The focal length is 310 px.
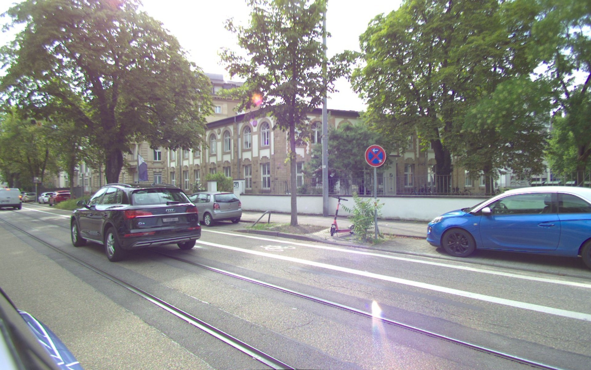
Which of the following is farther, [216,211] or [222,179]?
[222,179]

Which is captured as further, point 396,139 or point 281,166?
point 281,166

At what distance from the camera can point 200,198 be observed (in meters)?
7.02

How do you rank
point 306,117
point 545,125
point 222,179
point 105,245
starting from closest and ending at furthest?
point 105,245, point 306,117, point 545,125, point 222,179

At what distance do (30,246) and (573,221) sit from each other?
1258cm

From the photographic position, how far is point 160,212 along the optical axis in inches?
219

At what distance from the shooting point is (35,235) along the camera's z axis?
10.8m

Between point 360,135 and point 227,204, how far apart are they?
10.6 meters

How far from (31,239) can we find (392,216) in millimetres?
12754

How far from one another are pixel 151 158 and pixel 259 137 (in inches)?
1059

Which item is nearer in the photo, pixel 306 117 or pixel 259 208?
pixel 306 117

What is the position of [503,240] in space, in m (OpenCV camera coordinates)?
(4.24, 1.11, 6.13)

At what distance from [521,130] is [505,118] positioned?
2.21m

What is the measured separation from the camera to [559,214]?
5.62 meters

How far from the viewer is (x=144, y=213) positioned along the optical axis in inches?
215

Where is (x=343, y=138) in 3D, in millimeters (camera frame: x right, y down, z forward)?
(3518, -2980, 20740)

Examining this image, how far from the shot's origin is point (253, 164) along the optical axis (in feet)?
90.4

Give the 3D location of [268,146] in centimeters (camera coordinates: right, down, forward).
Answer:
(-191, -308, 2634)

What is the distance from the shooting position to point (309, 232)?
10144 millimetres

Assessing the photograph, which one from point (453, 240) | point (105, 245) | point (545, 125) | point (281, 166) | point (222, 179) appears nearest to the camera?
point (453, 240)

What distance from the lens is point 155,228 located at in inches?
213

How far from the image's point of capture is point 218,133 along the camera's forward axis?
31056 millimetres

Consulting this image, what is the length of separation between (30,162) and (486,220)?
55.9 meters
